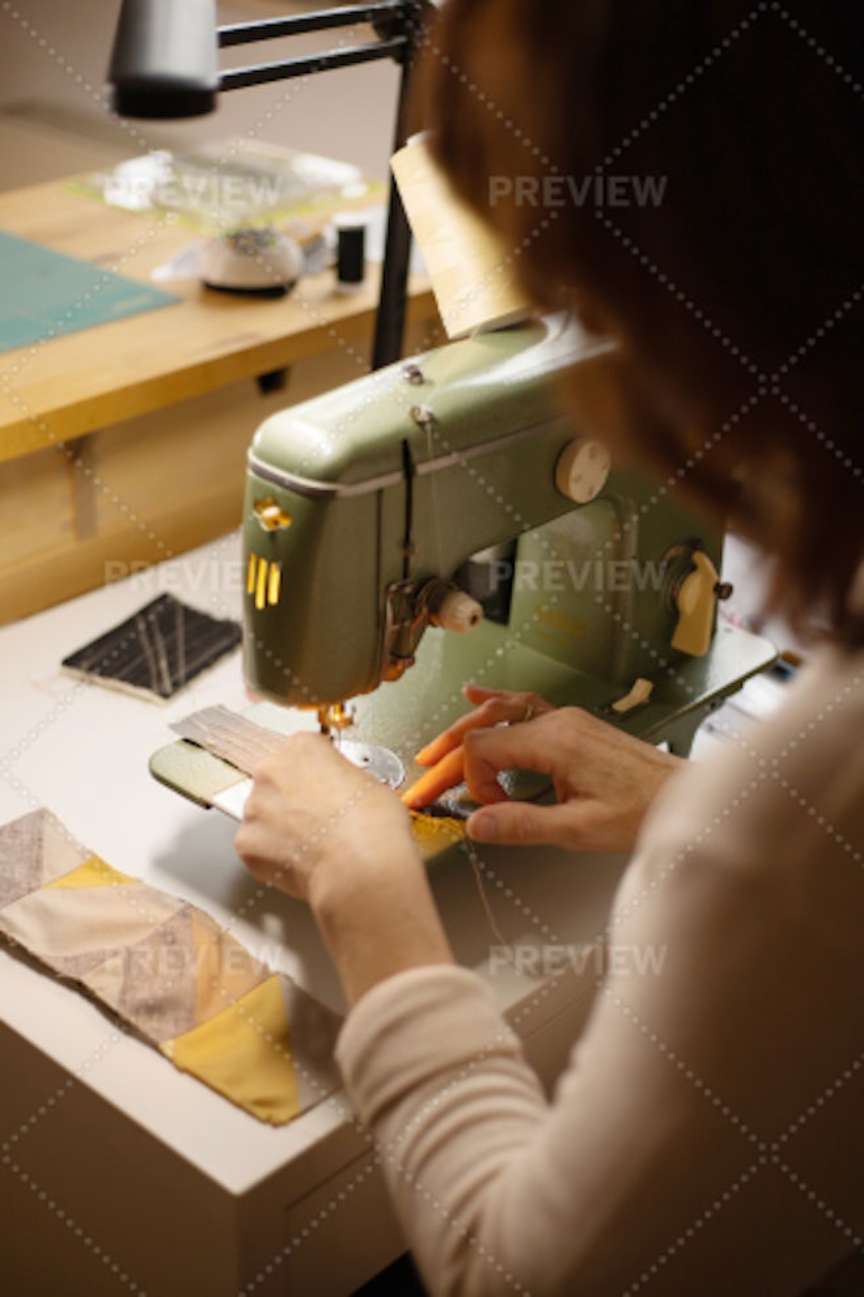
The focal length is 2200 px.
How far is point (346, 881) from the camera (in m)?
1.10
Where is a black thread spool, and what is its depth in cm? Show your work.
Position in the image: (350, 253)
Endpoints: (350, 216), (351, 292)
Size in pixels = sqrt((351 - 350)^2 + (292 - 216)^2) = 76 px
True size ≈ 5.9 cm
Depth = focal length * true size / size in pixels = 2200 * 5.9 / 76 = 170.8 cm
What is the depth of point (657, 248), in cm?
96.9
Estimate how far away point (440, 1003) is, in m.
1.03
